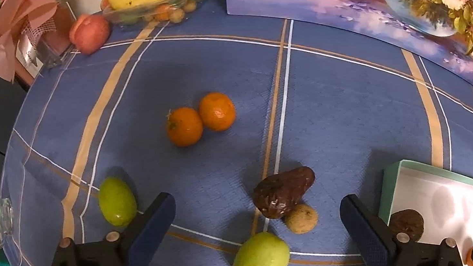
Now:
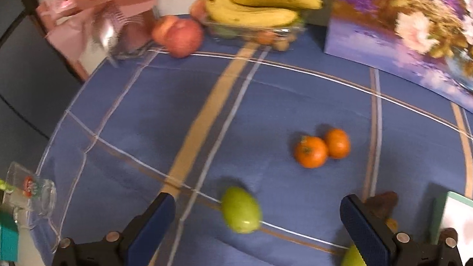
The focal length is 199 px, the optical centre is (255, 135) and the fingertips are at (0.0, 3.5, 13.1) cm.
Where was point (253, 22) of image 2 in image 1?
[145, 0]
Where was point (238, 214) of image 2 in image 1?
[109, 204]
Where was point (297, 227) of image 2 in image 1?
[177, 219]
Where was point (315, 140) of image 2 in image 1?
[183, 112]
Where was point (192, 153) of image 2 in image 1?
[87, 147]
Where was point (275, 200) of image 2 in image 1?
[152, 188]
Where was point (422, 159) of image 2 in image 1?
[357, 119]
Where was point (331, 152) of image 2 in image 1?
[205, 124]
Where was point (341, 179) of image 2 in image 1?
[229, 155]
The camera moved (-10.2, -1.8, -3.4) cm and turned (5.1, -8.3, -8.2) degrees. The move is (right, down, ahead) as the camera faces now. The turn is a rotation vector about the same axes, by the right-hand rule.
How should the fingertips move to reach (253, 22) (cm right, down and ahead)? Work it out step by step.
In image 1: (145, 0)
Lens distortion: too large to triangulate
Depth by eye ≈ 28.7 cm
Right of the camera ≈ -0.3 cm
Down from the camera ≈ -18.5 cm
Offset = (right, down, depth) - fingertips = (-0.3, -18.5, 28.7) - (0.0, 3.5, 13.1) = (-0.3, -22.0, 15.6) cm
Between the fingers? no
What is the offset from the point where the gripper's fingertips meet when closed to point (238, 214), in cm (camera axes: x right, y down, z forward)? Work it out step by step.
In image 1: (109, 204)
Lens distortion: too large to triangulate
Depth by eye ≈ 17.8 cm
Right of the camera ≈ -1.6 cm
Down from the camera ≈ 7.5 cm
Offset = (right, down, depth) - fingertips = (-1.6, 7.5, 17.8) - (0.0, 3.5, 13.1) = (-1.6, 4.0, 4.7) cm
Between the fingers? no
